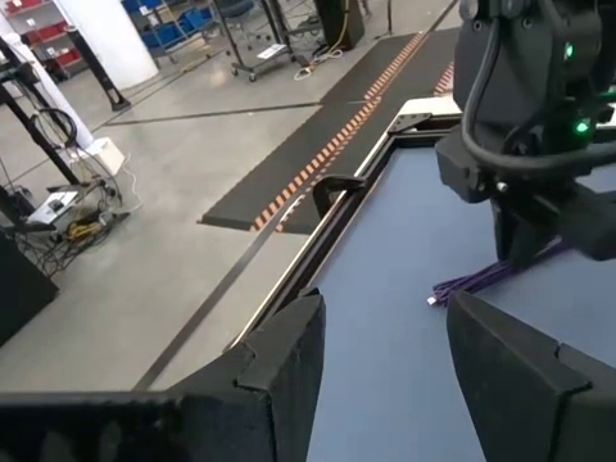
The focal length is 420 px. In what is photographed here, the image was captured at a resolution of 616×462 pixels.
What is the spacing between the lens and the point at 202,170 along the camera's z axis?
3097 millimetres

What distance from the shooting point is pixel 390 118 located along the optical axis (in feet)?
8.811

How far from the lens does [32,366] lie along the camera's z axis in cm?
201.3

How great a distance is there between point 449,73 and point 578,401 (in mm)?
3247

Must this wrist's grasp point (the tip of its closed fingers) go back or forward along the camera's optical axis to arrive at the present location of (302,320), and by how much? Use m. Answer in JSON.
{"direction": "back", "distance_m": 0.023}

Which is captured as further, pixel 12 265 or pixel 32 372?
pixel 12 265

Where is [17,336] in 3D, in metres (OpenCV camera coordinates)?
(-1.467, 0.539, 2.246)

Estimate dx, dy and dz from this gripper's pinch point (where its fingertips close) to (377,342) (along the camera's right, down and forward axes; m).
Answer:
(0.046, 0.086, 0.283)

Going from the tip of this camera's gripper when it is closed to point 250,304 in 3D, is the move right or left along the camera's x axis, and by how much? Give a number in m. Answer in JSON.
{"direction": "left", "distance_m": 0.259}

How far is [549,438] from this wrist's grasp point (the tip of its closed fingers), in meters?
0.053

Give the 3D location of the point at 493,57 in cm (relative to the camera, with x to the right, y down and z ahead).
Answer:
(10.0, -9.4, 21.5)

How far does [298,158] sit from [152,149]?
1726mm

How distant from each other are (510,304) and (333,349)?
0.173m

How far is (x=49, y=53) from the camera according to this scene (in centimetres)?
532.1

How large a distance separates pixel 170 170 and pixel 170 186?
29.2cm

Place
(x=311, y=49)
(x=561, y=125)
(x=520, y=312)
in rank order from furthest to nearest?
1. (x=311, y=49)
2. (x=520, y=312)
3. (x=561, y=125)

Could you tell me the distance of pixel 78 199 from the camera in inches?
118.73

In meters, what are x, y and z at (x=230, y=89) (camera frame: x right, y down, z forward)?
(-0.803, -1.492, 4.479)

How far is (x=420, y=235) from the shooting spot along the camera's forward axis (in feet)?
1.593

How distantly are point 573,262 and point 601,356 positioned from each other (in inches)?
4.19

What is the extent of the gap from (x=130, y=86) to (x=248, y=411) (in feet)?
20.587

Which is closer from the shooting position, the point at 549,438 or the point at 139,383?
the point at 549,438

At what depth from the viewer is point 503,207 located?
12.51 inches

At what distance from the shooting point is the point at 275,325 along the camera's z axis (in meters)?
0.083

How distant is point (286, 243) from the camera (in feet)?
6.701

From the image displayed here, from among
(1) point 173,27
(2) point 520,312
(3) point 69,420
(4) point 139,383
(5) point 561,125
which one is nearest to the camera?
(3) point 69,420
